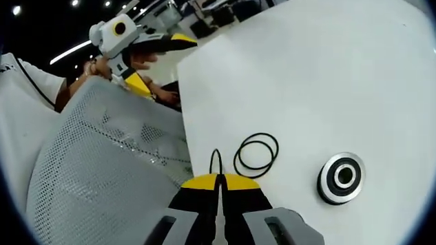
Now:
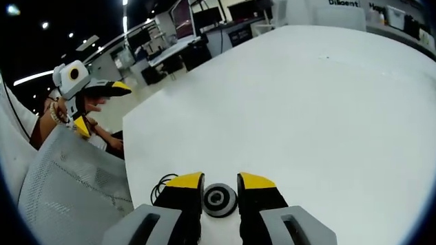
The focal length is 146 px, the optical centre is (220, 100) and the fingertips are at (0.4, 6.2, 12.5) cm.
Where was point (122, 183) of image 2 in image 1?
[179, 138]
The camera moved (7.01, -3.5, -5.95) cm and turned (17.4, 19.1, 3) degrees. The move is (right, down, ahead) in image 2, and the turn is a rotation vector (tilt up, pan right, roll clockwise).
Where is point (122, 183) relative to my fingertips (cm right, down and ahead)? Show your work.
Match in image 1: (179, 138)
Lens distortion: too large to triangulate
Depth ≈ 21.6 cm
Right of the camera ≈ -20.4 cm
Down from the camera ≈ 17.2 cm
From the fingertips = (right, down, depth) - fingertips = (-20.4, 17.2, 21.6) - (0.4, 6.2, 12.5) = (-20.8, 11.0, 9.1) cm
Between the fingers? no
